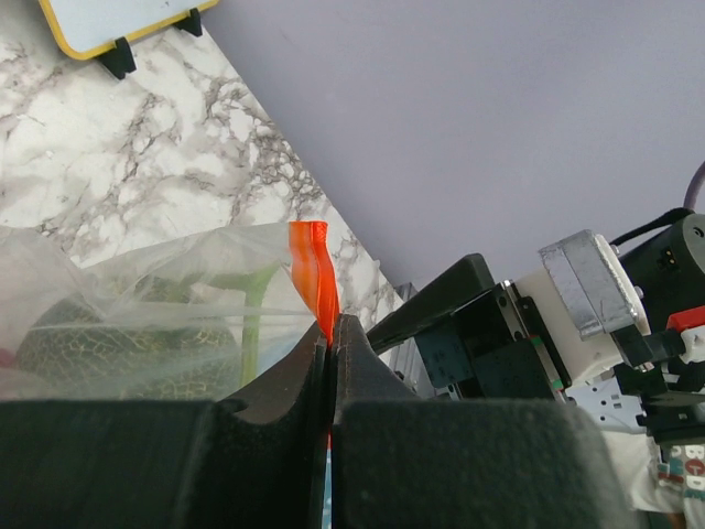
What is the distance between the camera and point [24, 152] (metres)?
About 0.351 m.

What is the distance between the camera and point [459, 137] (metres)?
About 0.660 m.

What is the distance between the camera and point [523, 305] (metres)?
About 0.230 m.

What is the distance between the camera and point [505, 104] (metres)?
About 0.614 m.

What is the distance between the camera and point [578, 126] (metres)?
About 0.608 m.

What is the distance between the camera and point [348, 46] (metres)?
About 0.609 m.

